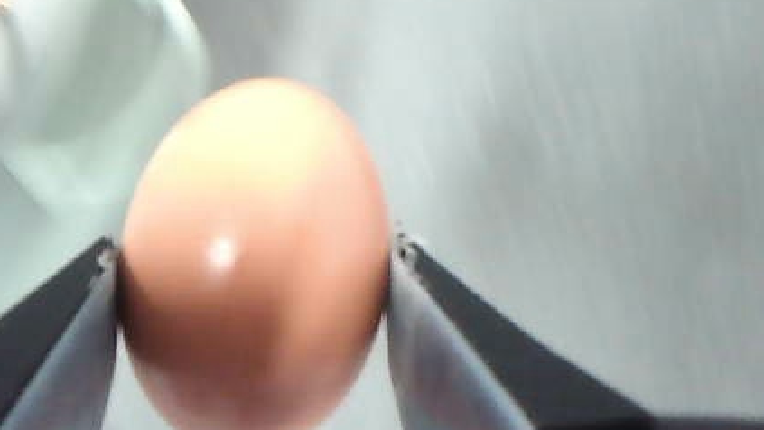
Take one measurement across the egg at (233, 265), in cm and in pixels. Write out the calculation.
Real size ~ 3.9 cm
Opposite edges: (120, 265), (387, 265)
Size in the image = 387 - 120 = 267 px
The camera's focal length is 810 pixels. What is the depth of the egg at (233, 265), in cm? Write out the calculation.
Depth = focal length * real size / size in the image = 810 * 3.9 / 267 = 11.8 cm
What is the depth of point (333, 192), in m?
0.115
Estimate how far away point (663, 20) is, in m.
0.348
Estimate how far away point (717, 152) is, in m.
0.326
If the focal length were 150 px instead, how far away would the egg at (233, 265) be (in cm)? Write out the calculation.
Depth = focal length * real size / size in the image = 150 * 3.9 / 267 = 2.2 cm
